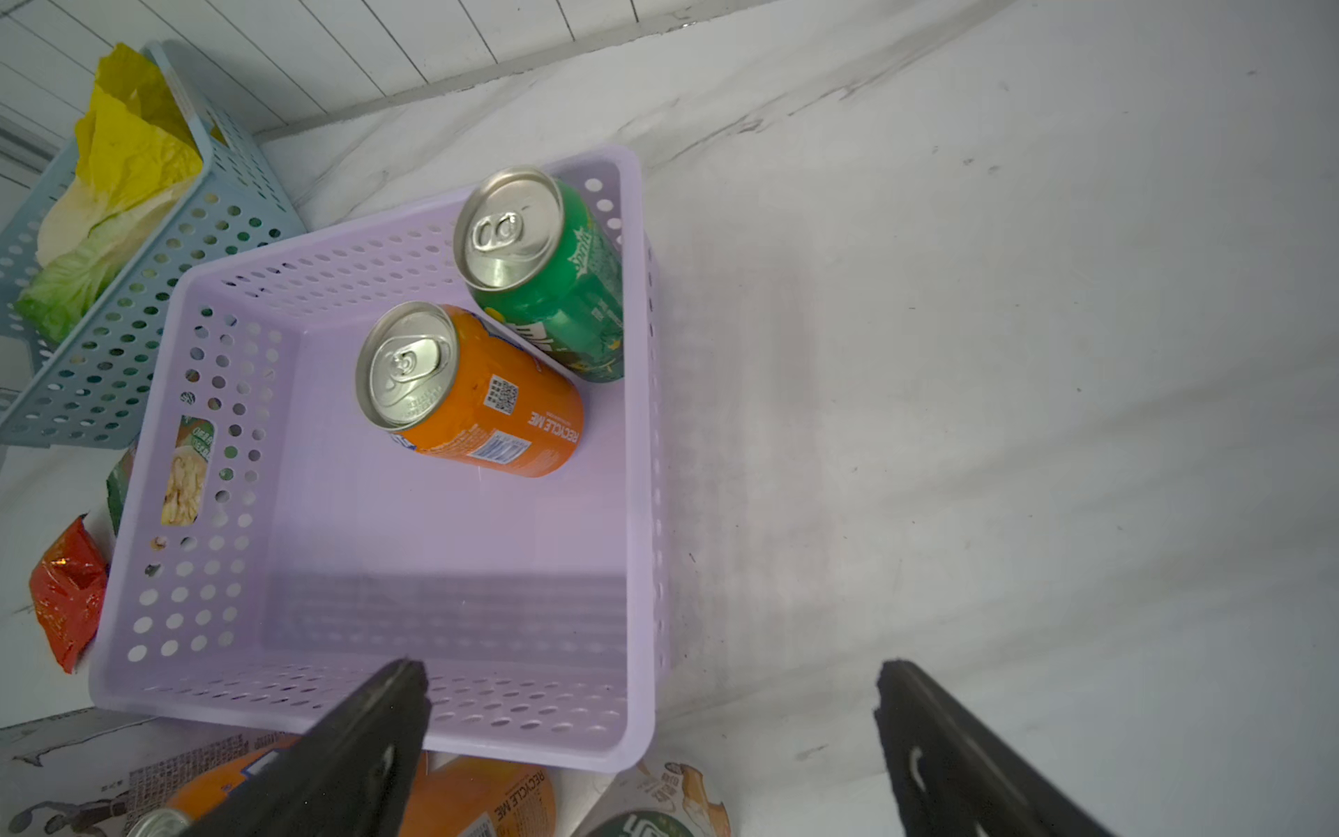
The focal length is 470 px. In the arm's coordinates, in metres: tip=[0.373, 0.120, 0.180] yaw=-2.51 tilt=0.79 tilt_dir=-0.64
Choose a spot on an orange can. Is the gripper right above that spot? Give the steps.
Orange can: pixel (471, 402)
Going straight down, the gripper lands at: (745, 613)
Offset right in the image ~ -0.100 m
Offset up in the image ~ 0.083 m
Image right, in the arm's axes = (cos(yaw), sin(yaw)) = (cos(-2.51), sin(-2.51)) = (-0.807, -0.590)
Image up, in the arm's axes = (-sin(yaw), cos(yaw)) = (0.590, -0.807)
Move = offset right * image right + offset up * image up = -0.100 * (-0.807, -0.590) + 0.083 * (0.590, -0.807) = (0.130, -0.008) m
New position = tip + move = (0.373, 0.120) + (0.130, -0.008) = (0.503, 0.112) m
Length of the move = sqrt(0.130**2 + (-0.008)**2) = 0.130 m
Lined up (within 0.02 m)? 0.130 >= 0.02, so no
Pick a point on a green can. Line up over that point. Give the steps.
Green can: pixel (537, 259)
Going straight down, the gripper lands at: (745, 613)
Offset right in the image ~ -0.065 m
Offset up in the image ~ 0.134 m
Image right, in the arm's axes = (cos(yaw), sin(yaw)) = (cos(-2.51), sin(-2.51)) = (-0.807, -0.590)
Image up, in the arm's axes = (-sin(yaw), cos(yaw)) = (0.590, -0.807)
Move = offset right * image right + offset up * image up = -0.065 * (-0.807, -0.590) + 0.134 * (0.590, -0.807) = (0.132, -0.070) m
New position = tip + move = (0.373, 0.120) + (0.132, -0.070) = (0.505, 0.050) m
Length of the move = sqrt(0.132**2 + (-0.070)**2) = 0.149 m
Lined up before moving (within 0.02 m)? 0.149 >= 0.02, so no
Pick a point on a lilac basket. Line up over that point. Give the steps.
Lilac basket: pixel (356, 553)
Going straight down, the gripper lands at: (745, 613)
Offset right in the image ~ -0.270 m
Offset up in the image ~ 0.028 m
Image right, in the arm's axes = (cos(yaw), sin(yaw)) = (cos(-2.51), sin(-2.51)) = (-0.807, -0.590)
Image up, in the arm's axes = (-sin(yaw), cos(yaw)) = (0.590, -0.807)
Move = offset right * image right + offset up * image up = -0.270 * (-0.807, -0.590) + 0.028 * (0.590, -0.807) = (0.234, 0.137) m
New position = tip + move = (0.373, 0.120) + (0.234, 0.137) = (0.607, 0.257) m
Length of the move = sqrt(0.234**2 + 0.137**2) = 0.271 m
Lined up before moving (within 0.02 m)? 0.271 >= 0.02, so no
